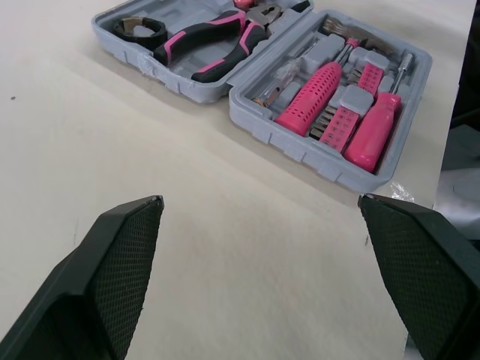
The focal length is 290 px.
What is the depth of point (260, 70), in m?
0.221
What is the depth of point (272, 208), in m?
0.177
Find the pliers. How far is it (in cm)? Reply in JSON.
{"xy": [232, 24], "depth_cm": 25.7}
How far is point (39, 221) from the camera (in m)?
0.152
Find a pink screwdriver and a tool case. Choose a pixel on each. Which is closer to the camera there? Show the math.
Pink screwdriver: at (297, 118), depth ~ 19.8 cm
Tool case: at (295, 33), depth ~ 26.7 cm
Compare the depths: 19.8 < 26.7
Closer: pink screwdriver
